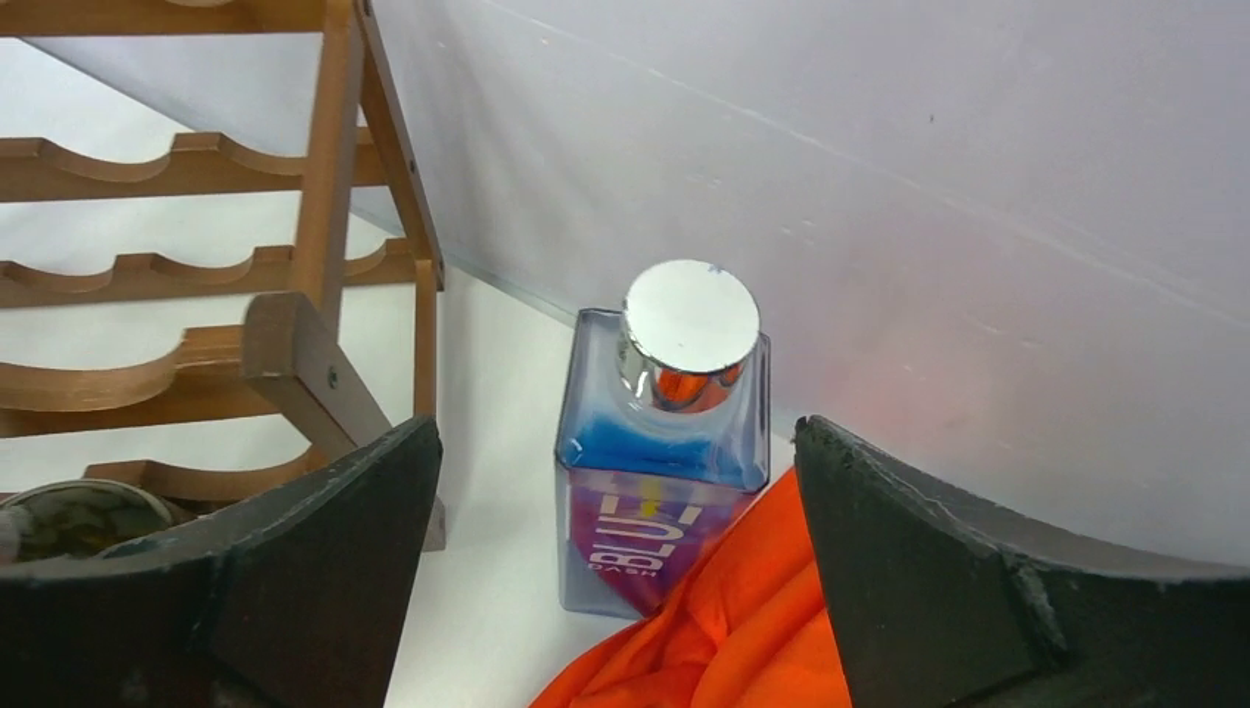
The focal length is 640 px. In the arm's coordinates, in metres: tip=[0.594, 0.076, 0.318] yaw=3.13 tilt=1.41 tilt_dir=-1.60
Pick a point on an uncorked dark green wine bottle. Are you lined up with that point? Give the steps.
Uncorked dark green wine bottle: pixel (75, 516)
Spot straight below the gripper: (603, 475)
Offset right in the image ≈ -0.185 m
Offset up in the image ≈ 0.003 m
Image right, in the arm's axes = (cos(yaw), sin(yaw)) = (cos(3.13), sin(3.13)) = (-1.000, 0.012)
Image up, in the arm's axes = (-sin(yaw), cos(yaw)) = (-0.012, -1.000)
Move = offset right × image right + offset up × image up = -0.185 × (-1.000, 0.012) + 0.003 × (-0.012, -1.000) = (0.185, -0.005) m
Goal = tip + move = (0.594, 0.076) + (0.185, -0.005) = (0.779, 0.071) m
Distance to move = √(0.185² + (-0.005)²) = 0.185 m
Lined up (within 0.02 m)? 0.185 ≥ 0.02, so no
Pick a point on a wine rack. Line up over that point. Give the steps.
Wine rack: pixel (263, 368)
Spot straight below the gripper: (603, 475)
Offset right in the image ≈ -0.100 m
Offset up in the image ≈ 0.030 m
Image right, in the arm's axes = (cos(yaw), sin(yaw)) = (cos(3.13), sin(3.13)) = (-1.000, 0.012)
Image up, in the arm's axes = (-sin(yaw), cos(yaw)) = (-0.012, -1.000)
Move = offset right × image right + offset up × image up = -0.100 × (-1.000, 0.012) + 0.030 × (-0.012, -1.000) = (0.100, -0.031) m
Goal = tip + move = (0.594, 0.076) + (0.100, -0.031) = (0.694, 0.045) m
Distance to move = √(0.100² + (-0.031)²) = 0.105 m
Lined up before moving (within 0.02 m)? 0.105 ≥ 0.02, so no
